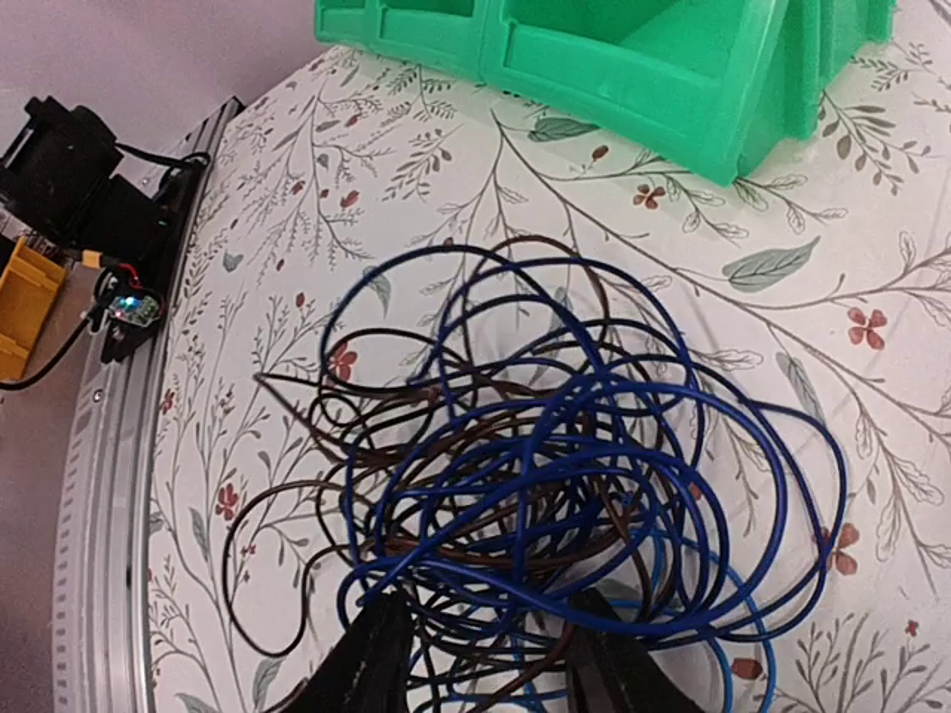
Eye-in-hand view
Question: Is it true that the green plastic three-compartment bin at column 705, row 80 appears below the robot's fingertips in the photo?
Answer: Nope

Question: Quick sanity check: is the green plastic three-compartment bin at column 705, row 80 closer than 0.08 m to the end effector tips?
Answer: Nope

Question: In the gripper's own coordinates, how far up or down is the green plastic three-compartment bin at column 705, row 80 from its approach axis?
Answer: 0.106 m up

